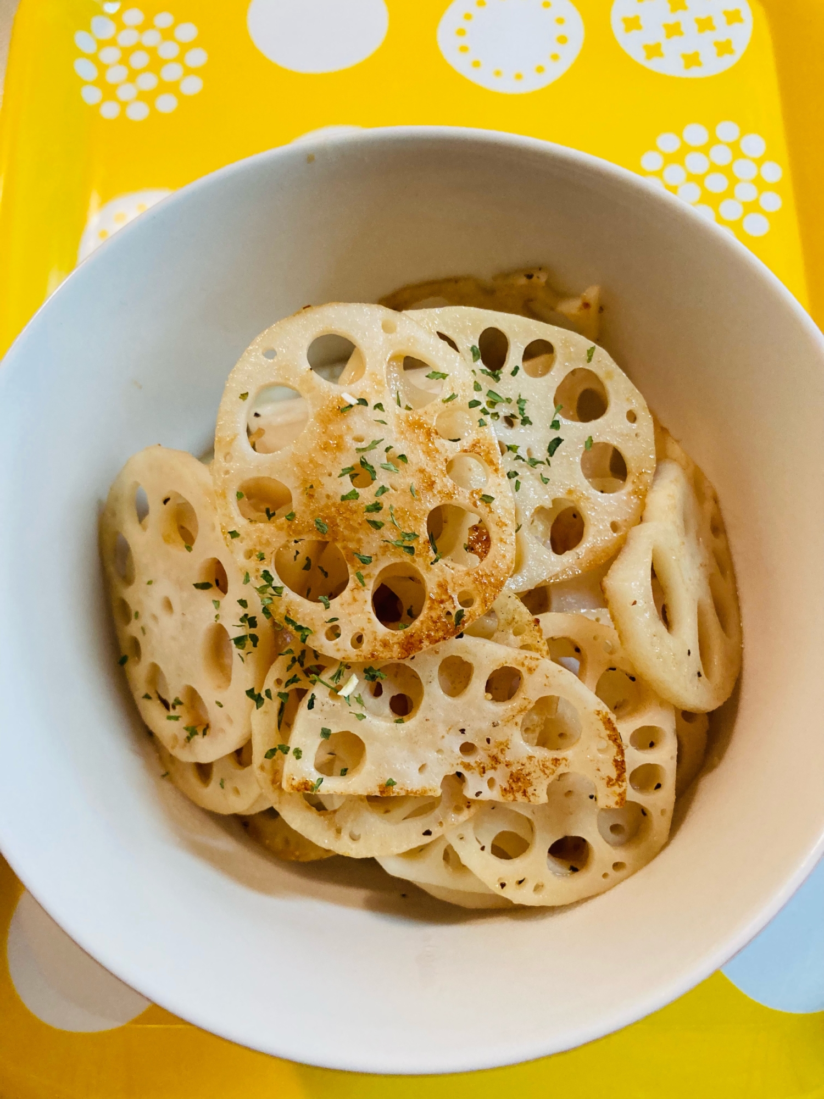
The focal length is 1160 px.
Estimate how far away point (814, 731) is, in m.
0.19
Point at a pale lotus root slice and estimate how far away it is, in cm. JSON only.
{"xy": [363, 486], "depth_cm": 20.2}
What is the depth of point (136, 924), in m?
0.19
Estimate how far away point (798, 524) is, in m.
0.21
